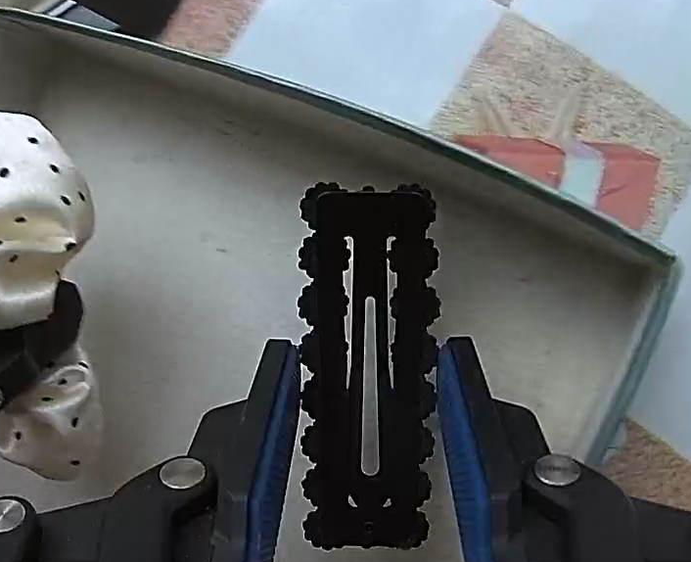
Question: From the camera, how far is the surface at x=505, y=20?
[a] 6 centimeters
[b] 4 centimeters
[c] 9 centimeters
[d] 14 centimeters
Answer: d

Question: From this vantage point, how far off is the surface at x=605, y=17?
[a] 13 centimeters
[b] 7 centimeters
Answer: a

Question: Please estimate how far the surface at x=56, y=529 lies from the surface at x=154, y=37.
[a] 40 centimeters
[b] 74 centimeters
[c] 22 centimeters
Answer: b

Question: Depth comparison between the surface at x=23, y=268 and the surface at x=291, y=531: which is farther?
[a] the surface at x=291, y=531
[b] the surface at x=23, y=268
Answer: a

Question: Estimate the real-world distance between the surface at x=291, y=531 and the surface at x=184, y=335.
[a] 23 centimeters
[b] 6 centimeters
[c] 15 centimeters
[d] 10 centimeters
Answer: b

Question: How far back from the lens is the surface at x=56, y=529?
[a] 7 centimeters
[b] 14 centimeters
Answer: a

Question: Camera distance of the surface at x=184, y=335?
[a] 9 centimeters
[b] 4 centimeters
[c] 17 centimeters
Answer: c

